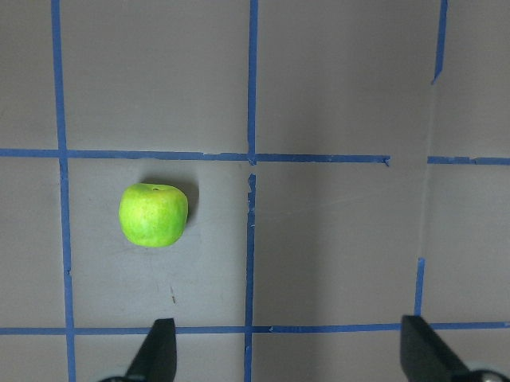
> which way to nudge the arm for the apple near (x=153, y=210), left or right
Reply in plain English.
The side of the gripper that the apple near (x=153, y=210) is on is the left.
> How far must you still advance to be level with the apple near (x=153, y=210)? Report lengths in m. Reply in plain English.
The apple near (x=153, y=210) lies ahead of the gripper tips, along the gripper axis, by 0.253 meters.
